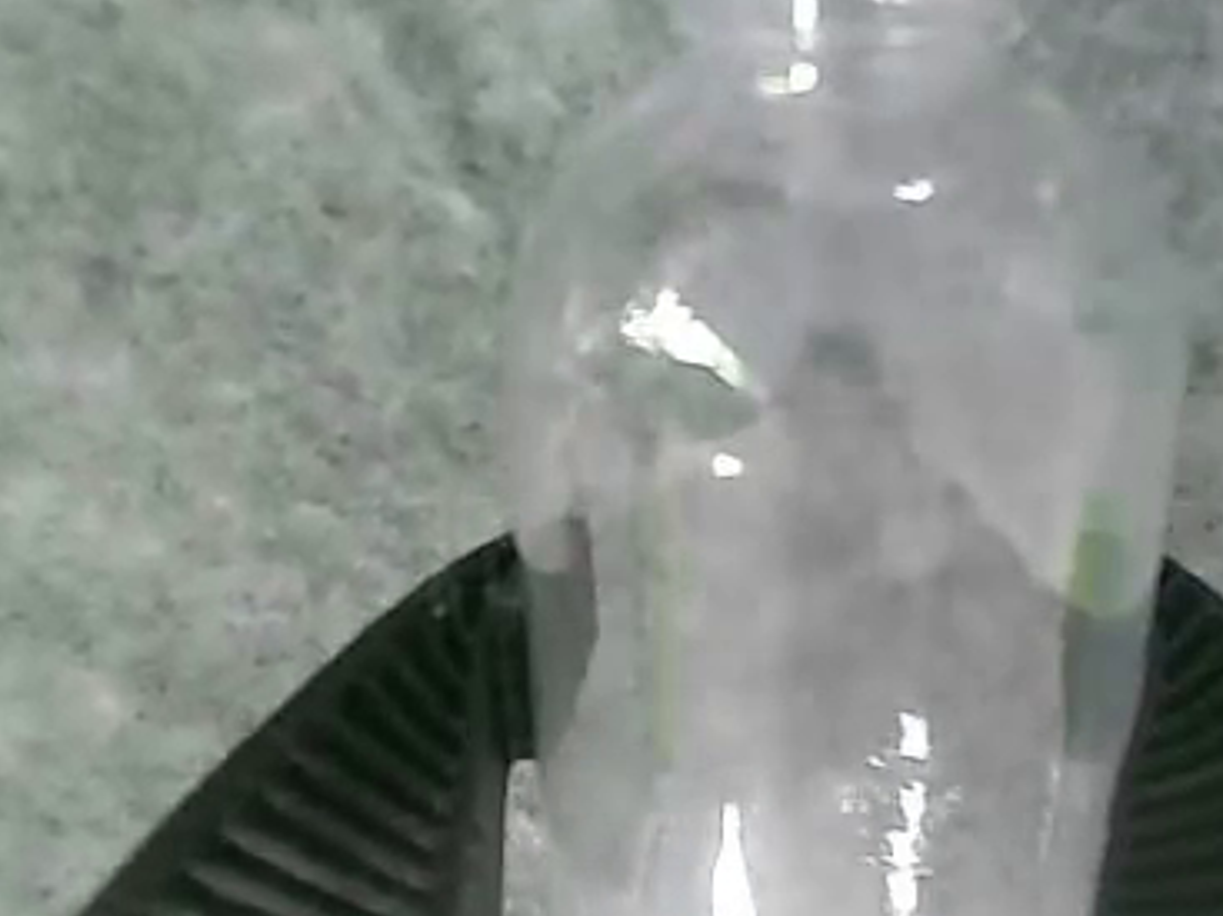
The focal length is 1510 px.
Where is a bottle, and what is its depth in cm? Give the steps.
Location: (844, 391)
Edges: (514, 457), (1168, 457)
Span in the image = 1168 - 514 = 654 px
Actual span ≈ 5.2 cm
Distance from the camera = focal length × actual span / span in the image = 1510 × 5.2 / 654 = 12.0 cm
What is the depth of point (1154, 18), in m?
0.109
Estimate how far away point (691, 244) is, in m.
0.111
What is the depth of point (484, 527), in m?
0.129
